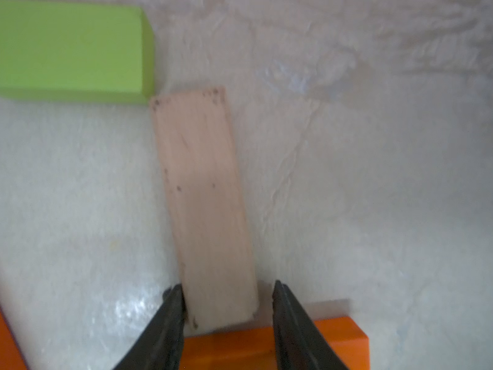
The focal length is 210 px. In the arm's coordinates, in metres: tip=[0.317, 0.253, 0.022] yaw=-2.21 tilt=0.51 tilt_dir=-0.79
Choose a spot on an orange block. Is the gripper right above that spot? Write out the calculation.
Orange block: pixel (238, 350)
Going straight down, the gripper lands at: (232, 302)
Error right in the picture ≈ 0.002 m
Error up in the picture ≈ -0.018 m
Picture right, in the arm's axes = (cos(yaw), sin(yaw)) = (cos(-2.21), sin(-2.21)) = (-0.597, -0.803)
Picture up, in the arm's axes = (-sin(yaw), cos(yaw)) = (0.803, -0.597)
Move = error right × picture right + error up × picture up = 0.002 × (-0.597, -0.803) + (-0.018) × (0.803, -0.597) = (-0.016, 0.009) m
Target = tip + move = (0.317, 0.253) + (-0.016, 0.009) = (0.301, 0.262) m
Distance to move = √((-0.016)² + 0.009²) = 0.018 m
Lined up (within 0.02 m)? 0.018 < 0.02, so yes
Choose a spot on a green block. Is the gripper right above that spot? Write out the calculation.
Green block: pixel (69, 51)
Going straight down, the gripper lands at: (232, 302)
Error right in the picture ≈ -0.063 m
Error up in the picture ≈ 0.094 m
Picture right, in the arm's axes = (cos(yaw), sin(yaw)) = (cos(-2.21), sin(-2.21)) = (-0.597, -0.803)
Picture up, in the arm's axes = (-sin(yaw), cos(yaw)) = (0.803, -0.597)
Move = error right × picture right + error up × picture up = -0.063 × (-0.597, -0.803) + 0.094 × (0.803, -0.597) = (0.113, -0.006) m
Target = tip + move = (0.317, 0.253) + (0.113, -0.006) = (0.430, 0.247) m
Distance to move = √(0.113² + (-0.006)²) = 0.113 m
Lined up (within 0.02 m)? 0.113 ≥ 0.02, so no
